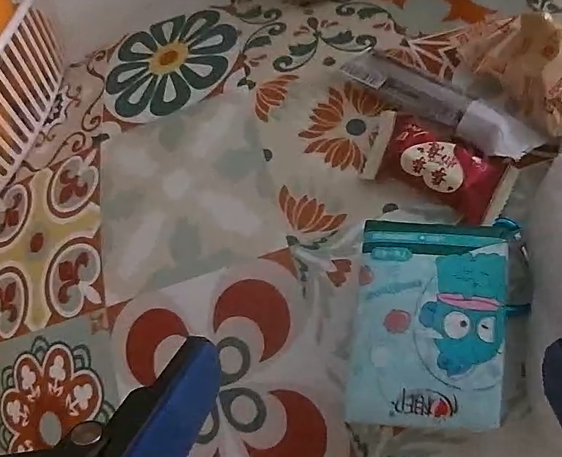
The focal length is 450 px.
Prompt: How much is the distance from the point at <75, 364> to the light blue tissue pack seen at <429, 322>?
[A] 161mm
[B] 284mm
Response: A

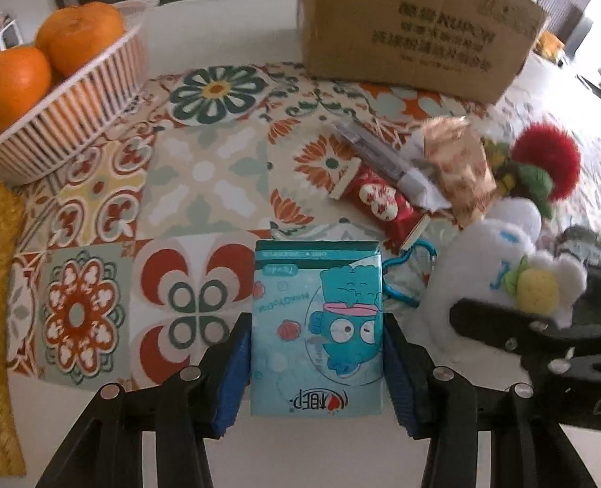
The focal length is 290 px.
Prompt: How much is the distance from the patterned tablecloth seen at <207, 173> to the white plush bunny seen at <495, 257>?
[A] 93mm
[B] 132mm
[C] 187mm
[D] 265mm
Response: C

